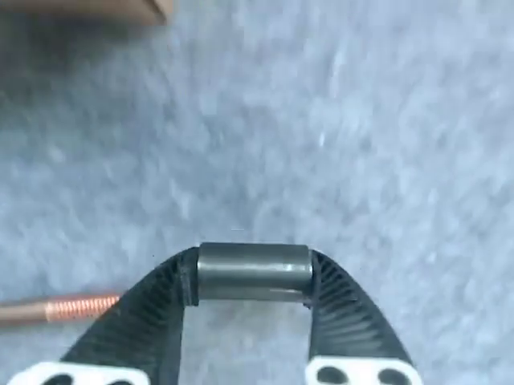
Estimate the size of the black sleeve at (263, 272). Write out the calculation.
Physical span: about 3.5 cm
Opposite edges: (197, 271), (311, 273)
Span in pixels = sqrt((311 - 197)^2 + (273 - 271)^2) = 114 px
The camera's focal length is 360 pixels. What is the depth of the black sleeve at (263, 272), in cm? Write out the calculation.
Depth = focal length * physical span / span in pixels = 360 * 3.5 / 114 = 11.1 cm
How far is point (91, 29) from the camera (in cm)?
13.2
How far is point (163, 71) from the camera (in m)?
0.134
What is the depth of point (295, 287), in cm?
11.0
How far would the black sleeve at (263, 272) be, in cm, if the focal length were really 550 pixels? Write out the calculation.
Depth = focal length * physical span / span in pixels = 550 * 3.5 / 114 = 16.9 cm
